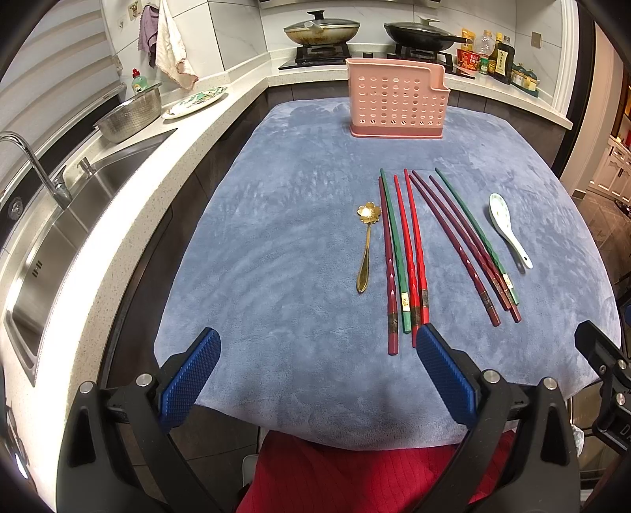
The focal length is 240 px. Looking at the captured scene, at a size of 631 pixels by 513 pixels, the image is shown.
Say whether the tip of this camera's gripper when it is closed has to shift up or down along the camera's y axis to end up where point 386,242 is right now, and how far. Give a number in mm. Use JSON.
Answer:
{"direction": "up", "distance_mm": 50}

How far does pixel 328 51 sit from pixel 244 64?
35.6cm

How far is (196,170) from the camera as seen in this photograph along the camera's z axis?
1.304ft

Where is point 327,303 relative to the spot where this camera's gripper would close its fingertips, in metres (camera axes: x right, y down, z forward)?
(0.011, 0.011, 0.102)

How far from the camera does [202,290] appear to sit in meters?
0.258

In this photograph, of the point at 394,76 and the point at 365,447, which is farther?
the point at 394,76

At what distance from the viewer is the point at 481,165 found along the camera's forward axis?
1.108 feet

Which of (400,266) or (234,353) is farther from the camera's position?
(400,266)

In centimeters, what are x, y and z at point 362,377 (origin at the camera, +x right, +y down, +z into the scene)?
(4.0, 10.5, 18.9)

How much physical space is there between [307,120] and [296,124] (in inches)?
1.04

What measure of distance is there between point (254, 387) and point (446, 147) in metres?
0.475

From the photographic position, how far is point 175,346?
0.731 feet

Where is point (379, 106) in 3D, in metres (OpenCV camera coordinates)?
(0.110, -0.257, 0.350)

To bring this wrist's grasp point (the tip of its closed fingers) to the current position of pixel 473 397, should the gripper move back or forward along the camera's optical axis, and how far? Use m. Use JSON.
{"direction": "back", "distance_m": 0.075}

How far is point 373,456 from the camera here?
0.530 ft

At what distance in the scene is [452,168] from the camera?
0.336m

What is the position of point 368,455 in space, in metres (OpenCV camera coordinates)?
(0.049, 0.184, 0.165)

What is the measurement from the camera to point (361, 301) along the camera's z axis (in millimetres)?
230

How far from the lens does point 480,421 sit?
4.4 centimetres

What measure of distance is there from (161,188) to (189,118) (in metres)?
0.307

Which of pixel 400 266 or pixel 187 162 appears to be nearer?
pixel 400 266

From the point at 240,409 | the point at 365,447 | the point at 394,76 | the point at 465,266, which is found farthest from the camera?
the point at 394,76

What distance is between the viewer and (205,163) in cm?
42.2

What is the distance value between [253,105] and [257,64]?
0.506m

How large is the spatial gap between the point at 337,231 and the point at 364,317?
10.7 centimetres

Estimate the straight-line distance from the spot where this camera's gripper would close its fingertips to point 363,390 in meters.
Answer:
0.103

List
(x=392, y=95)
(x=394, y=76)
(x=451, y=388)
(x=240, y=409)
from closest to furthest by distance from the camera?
(x=451, y=388)
(x=240, y=409)
(x=394, y=76)
(x=392, y=95)
